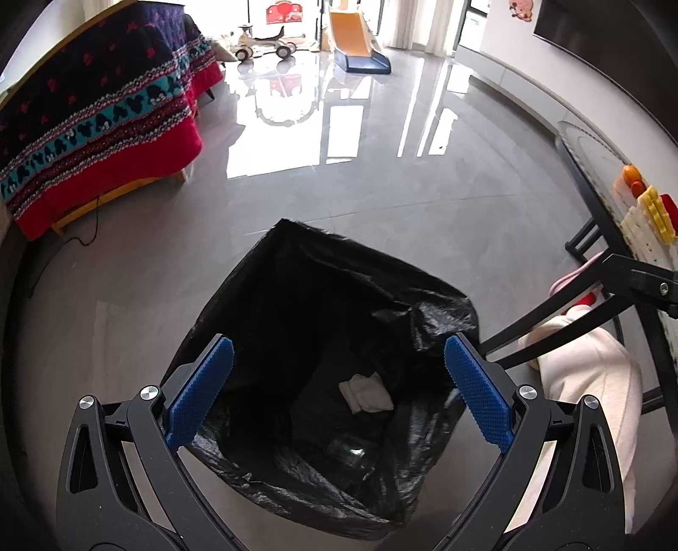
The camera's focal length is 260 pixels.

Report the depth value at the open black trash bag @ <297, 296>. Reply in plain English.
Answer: I'd estimate 41.5 centimeters.
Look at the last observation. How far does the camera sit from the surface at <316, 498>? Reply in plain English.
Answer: The camera is 21.1 centimeters from the surface at <316, 498>.
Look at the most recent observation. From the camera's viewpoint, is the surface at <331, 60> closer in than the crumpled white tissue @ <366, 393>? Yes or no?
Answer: No.
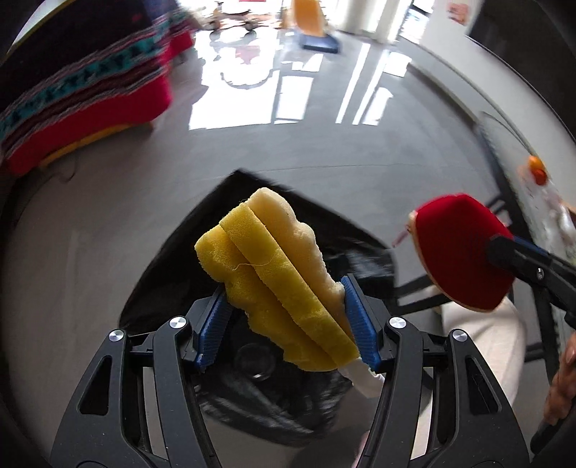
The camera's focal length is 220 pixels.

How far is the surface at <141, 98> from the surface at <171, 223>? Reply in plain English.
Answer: Around 45.4 centimeters.
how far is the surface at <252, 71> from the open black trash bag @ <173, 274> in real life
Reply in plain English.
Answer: Roughly 125.7 centimeters.
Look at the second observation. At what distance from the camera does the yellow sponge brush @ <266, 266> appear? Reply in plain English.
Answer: 9.5 centimeters or so.
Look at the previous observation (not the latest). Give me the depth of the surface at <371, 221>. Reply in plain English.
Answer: Around 70.0 centimeters.
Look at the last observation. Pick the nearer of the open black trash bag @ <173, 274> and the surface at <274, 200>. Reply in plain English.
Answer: That would be the surface at <274, 200>.
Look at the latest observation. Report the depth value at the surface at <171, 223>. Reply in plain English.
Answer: Depth: 54.6 centimeters.
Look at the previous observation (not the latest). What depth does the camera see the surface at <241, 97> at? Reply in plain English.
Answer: Somewhere near 119.5 centimeters.
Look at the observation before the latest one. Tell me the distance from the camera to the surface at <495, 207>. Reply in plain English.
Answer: Maybe 78.7 centimeters.
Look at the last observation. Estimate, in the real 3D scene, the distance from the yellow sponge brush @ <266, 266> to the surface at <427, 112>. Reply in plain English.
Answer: Close to 170.5 centimeters.
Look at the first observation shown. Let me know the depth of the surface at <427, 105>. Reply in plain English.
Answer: Maybe 125.6 centimeters.
